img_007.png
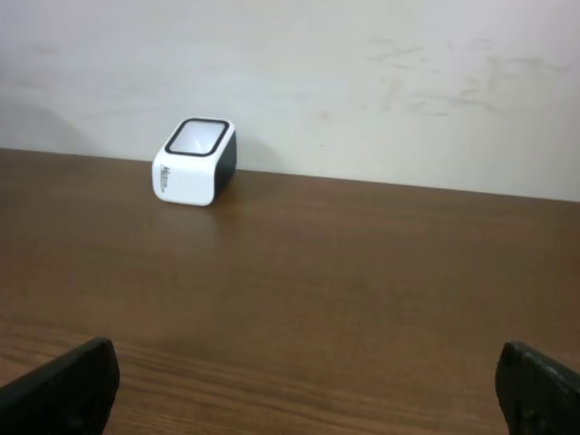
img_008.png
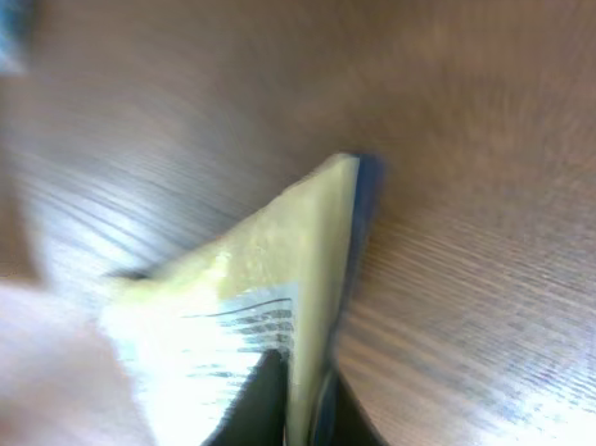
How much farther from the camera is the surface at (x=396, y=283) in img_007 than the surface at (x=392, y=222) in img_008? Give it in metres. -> 0.227
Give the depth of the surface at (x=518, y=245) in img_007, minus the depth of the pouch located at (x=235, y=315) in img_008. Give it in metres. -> 0.247
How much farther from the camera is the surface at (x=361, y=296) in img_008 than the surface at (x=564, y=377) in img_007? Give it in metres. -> 0.121
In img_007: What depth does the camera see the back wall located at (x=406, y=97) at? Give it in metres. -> 0.558
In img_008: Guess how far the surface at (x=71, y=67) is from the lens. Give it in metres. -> 0.232
